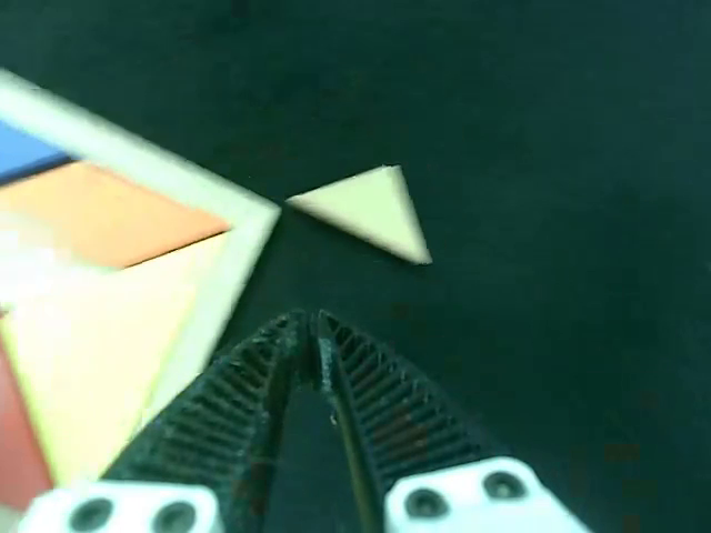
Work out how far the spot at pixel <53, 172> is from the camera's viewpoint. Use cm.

16.0 cm

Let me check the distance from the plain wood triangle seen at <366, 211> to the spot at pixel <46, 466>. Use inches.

5.0 in

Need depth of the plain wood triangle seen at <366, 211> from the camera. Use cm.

17.2 cm

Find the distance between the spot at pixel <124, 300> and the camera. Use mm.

160 mm

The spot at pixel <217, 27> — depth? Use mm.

175 mm

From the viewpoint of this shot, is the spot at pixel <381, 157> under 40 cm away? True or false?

True

